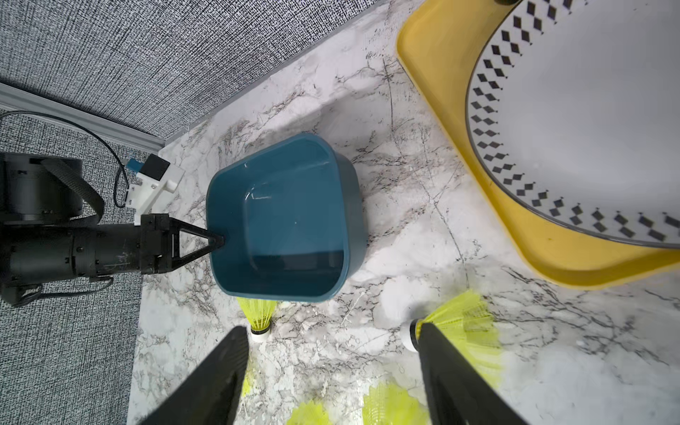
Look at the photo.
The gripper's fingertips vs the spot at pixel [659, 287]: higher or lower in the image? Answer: In the image, the gripper's fingertips appear lower than the spot at pixel [659, 287].
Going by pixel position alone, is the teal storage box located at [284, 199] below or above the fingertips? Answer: In the image, the teal storage box located at [284, 199] is above the fingertips.
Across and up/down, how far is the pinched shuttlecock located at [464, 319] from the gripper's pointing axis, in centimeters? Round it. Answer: It's 12 cm right and 10 cm down.
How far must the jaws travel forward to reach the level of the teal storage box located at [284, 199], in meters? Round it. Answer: The teal storage box located at [284, 199]: 0.26 m.
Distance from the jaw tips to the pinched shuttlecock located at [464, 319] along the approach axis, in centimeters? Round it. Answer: Estimated 9 cm.
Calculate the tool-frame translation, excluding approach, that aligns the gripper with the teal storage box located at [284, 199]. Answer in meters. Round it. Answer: Shift 0.07 m left and 0.06 m down.
